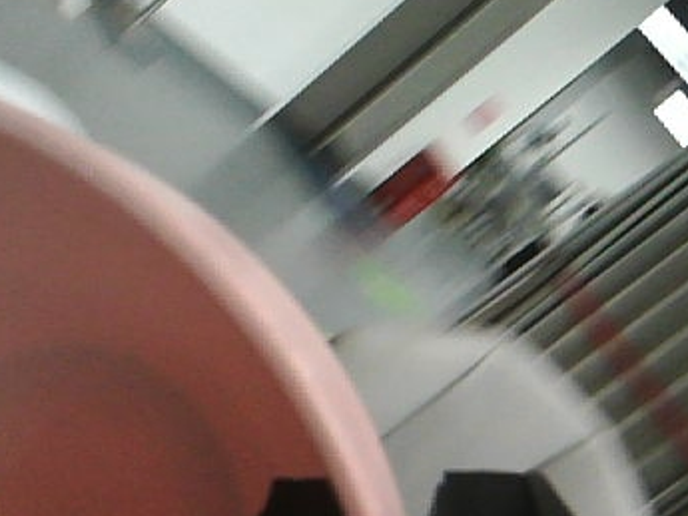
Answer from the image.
Which one's nearer, the spot at 310,357 or the spot at 52,228?
A. the spot at 52,228
B. the spot at 310,357
B.
Determine whether the spot at 513,381 or the spot at 132,291 is closer to the camera.
A. the spot at 513,381
B. the spot at 132,291
B.
Compare the depth of the spot at 92,481 and the spot at 683,349. Which is farther?
A. the spot at 92,481
B. the spot at 683,349
B.
Depth of the spot at 40,357 from the viewer?
A. 0.15 meters
B. 0.11 meters
C. 0.08 meters
D. 0.21 meters
A.
What's the as-the-crow-flies distance from the spot at 52,228 to the spot at 40,357? A rough figure will do.
0.03 meters
how far away is the spot at 683,349 from the spot at 310,357
A. 3.40 meters
B. 2.22 meters
B.
